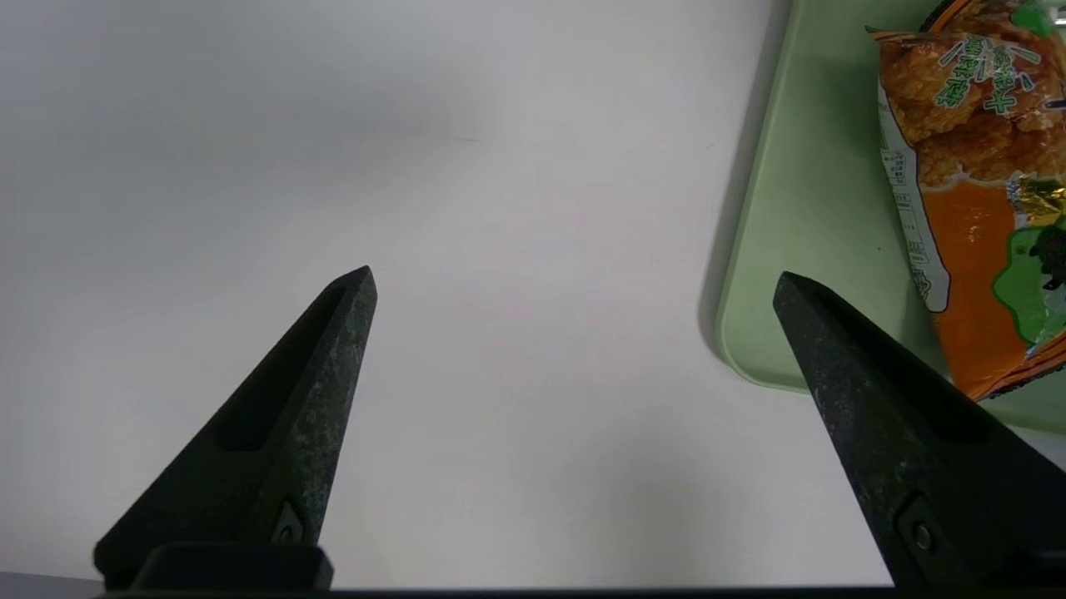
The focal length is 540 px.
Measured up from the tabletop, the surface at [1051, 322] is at 6 centimeters.
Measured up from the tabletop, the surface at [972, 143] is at 6 centimeters.
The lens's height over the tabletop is 28 centimeters.
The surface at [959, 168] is 5 centimeters above the tabletop.
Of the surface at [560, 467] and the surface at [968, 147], the surface at [968, 147] is higher.
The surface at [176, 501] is 21 centimeters above the tabletop.
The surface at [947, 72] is 6 centimeters above the tabletop.
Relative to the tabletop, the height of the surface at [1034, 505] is 22 centimeters.
